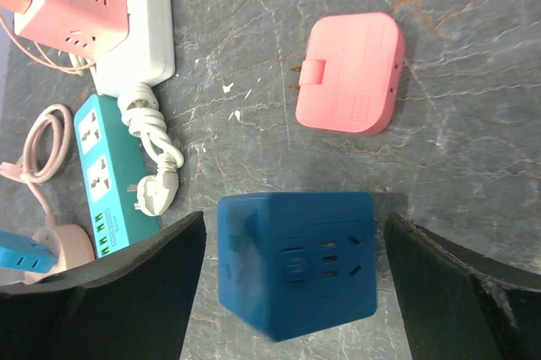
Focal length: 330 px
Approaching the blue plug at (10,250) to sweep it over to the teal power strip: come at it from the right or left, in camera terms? Left
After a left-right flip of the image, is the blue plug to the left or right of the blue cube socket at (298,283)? Right
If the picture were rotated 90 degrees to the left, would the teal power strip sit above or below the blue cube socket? Below
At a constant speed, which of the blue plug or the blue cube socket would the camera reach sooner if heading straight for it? The blue cube socket
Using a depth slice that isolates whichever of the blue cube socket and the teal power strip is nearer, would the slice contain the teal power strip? No
